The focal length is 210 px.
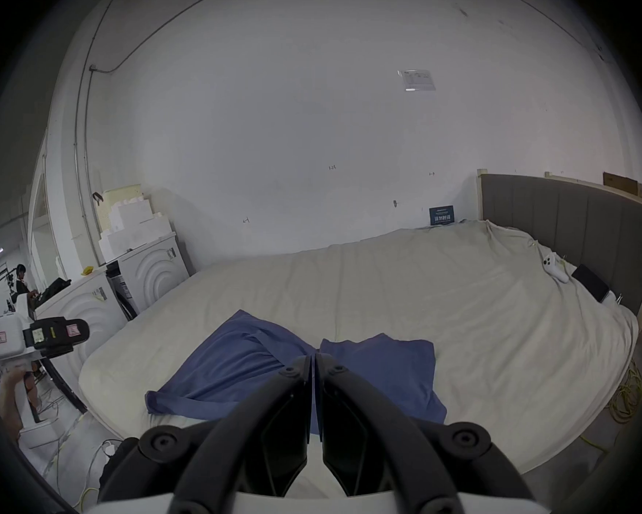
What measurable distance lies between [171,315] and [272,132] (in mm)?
1170

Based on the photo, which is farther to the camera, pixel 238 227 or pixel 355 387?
pixel 238 227

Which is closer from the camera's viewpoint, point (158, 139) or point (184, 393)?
point (184, 393)

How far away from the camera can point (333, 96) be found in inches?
40.60

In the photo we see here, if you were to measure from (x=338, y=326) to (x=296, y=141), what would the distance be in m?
1.110

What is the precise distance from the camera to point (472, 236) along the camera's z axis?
84.3 cm

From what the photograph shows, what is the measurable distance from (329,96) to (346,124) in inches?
8.77

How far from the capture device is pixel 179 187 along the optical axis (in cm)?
132.5

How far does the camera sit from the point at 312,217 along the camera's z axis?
4.282ft

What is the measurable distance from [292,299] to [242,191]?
93.2 cm

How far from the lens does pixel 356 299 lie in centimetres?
62.5

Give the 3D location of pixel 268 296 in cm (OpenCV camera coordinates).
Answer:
(-20.0, 15.0, 76.0)

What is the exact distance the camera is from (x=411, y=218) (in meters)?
1.231

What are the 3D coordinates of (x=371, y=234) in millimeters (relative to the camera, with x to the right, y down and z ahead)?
(319, -143, 1296)

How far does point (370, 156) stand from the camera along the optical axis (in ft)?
3.741

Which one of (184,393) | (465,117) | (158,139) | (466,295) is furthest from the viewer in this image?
(158,139)

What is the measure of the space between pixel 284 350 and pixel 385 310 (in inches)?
11.32

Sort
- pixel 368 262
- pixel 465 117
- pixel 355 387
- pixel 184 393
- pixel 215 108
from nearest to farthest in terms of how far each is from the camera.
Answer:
pixel 355 387
pixel 184 393
pixel 368 262
pixel 465 117
pixel 215 108

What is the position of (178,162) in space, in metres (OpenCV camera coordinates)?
(-1.084, -0.739, 1.257)

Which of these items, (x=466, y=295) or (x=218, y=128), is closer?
(x=466, y=295)

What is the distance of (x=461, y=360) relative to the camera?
32.2cm

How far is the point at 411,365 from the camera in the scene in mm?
348

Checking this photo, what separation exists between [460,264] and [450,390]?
1.675 ft
